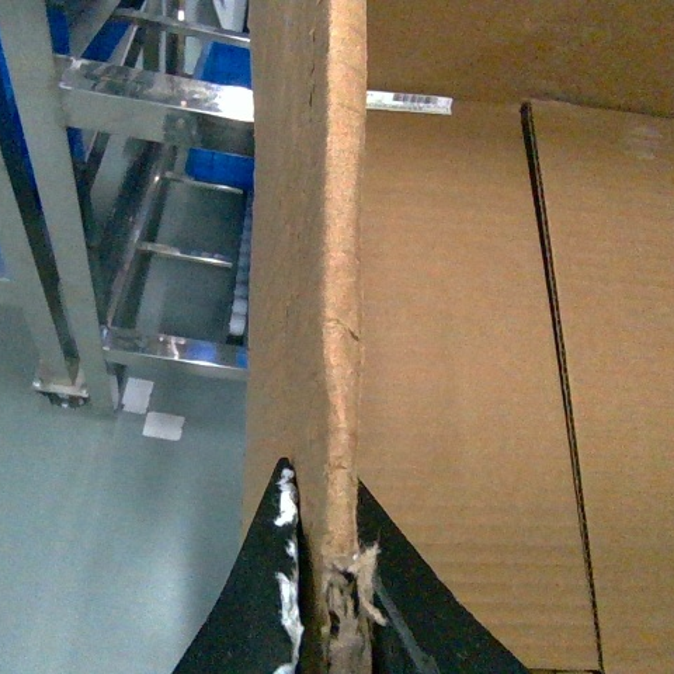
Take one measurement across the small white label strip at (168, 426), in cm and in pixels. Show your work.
Real size ≈ 6.7 cm
Endpoints: (144, 423), (182, 429)
Size in the image = √((182 − 144)² + (429 − 423)²) = 38 px
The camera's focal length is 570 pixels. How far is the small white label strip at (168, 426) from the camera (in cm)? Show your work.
Distance = focal length × real size ÷ size in the image = 570 × 6.7 ÷ 38 = 100.5 cm
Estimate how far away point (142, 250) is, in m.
0.978
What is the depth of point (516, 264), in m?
0.285
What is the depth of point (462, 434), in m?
0.257
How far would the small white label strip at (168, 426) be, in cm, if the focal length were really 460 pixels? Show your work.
Distance = focal length × real size ÷ size in the image = 460 × 6.7 ÷ 38 = 81.1 cm
